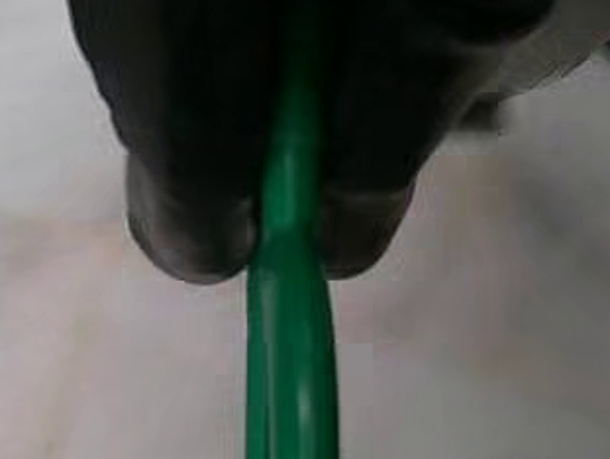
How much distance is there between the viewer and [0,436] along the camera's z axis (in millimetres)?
564

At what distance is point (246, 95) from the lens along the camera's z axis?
0.063 meters

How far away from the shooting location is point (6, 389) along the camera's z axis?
56.9 centimetres

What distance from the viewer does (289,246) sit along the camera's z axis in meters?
0.068

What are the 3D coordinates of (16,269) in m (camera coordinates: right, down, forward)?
(-0.219, 0.030, 0.580)

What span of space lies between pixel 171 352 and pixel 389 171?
530 mm

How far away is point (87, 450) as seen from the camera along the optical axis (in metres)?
0.568

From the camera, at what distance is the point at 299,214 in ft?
0.225

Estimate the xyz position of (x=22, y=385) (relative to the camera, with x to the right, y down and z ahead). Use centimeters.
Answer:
(-21.4, 11.8, 57.0)

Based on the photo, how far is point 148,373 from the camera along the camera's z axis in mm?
578

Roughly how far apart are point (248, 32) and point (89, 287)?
549mm

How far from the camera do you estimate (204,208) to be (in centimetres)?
7.3

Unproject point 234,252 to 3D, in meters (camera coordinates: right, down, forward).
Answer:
(-0.007, 0.002, 0.080)

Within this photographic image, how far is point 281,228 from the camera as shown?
2.69 inches
